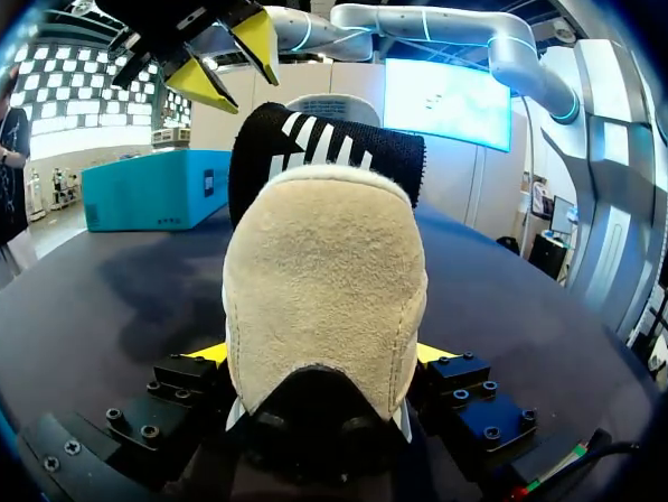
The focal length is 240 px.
(1) is point (135, 187) closer than 700 mm to the camera
Return a boolean.
Solution: True
(2) distance camera point (449, 335)
Tell me briefly.
Solution: Roughly 177 mm.
(3) Estimate depth: point (483, 109). Tell me briefly.
Solution: It's 1303 mm away.
(4) which is nearer, point (204, 279) or point (237, 309)
Tell me briefly.
Solution: Should be point (237, 309).
(5) I wonder if point (201, 281) is further away from the camera than point (451, 107). Return a boolean.
Solution: False
